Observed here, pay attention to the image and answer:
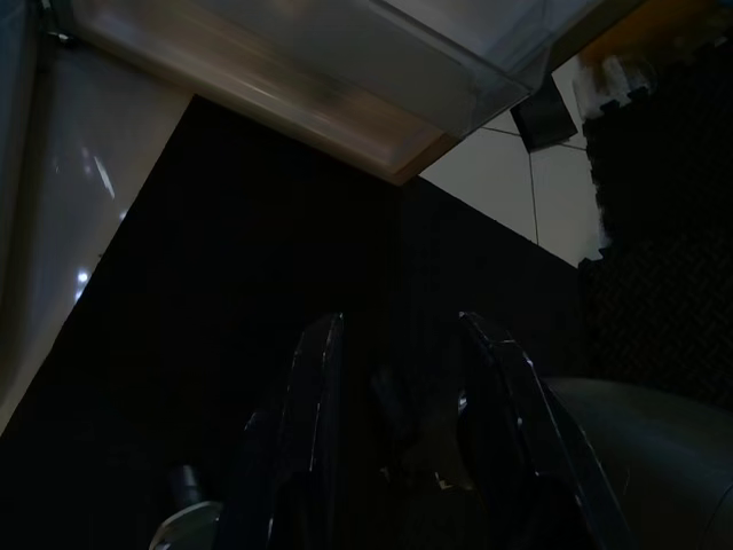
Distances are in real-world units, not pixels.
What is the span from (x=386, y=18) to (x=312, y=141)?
0.34 metres

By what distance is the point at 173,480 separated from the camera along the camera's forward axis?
22.72 inches

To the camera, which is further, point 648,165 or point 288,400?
point 648,165

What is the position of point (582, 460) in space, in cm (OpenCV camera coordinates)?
(3.2, 2.8, 6.9)

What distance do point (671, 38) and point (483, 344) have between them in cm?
121.3

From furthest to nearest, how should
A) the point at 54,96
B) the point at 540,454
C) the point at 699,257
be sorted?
the point at 699,257 > the point at 54,96 > the point at 540,454

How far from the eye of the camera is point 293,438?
0.228 ft

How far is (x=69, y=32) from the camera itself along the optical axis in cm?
58.5

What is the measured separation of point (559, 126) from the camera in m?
0.96

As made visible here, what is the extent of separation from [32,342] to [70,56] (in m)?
0.38

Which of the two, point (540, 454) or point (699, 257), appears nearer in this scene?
point (540, 454)

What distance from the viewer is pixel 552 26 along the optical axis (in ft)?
1.26

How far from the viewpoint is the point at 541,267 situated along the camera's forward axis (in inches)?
36.13

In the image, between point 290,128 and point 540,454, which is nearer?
point 540,454

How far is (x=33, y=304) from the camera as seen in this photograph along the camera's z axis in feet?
1.82

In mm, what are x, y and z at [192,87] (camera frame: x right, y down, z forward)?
(-250, -270, 642)

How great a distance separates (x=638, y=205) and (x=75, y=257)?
1033 mm

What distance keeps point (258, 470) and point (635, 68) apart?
4.002ft

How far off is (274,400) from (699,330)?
956 mm

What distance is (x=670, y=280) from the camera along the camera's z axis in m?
0.86

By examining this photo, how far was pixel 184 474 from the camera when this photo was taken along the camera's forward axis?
1.914 feet

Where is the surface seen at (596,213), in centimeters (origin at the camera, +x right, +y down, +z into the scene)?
(51.7, -14.6, 103.3)

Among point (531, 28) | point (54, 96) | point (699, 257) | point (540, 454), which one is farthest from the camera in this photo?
point (699, 257)
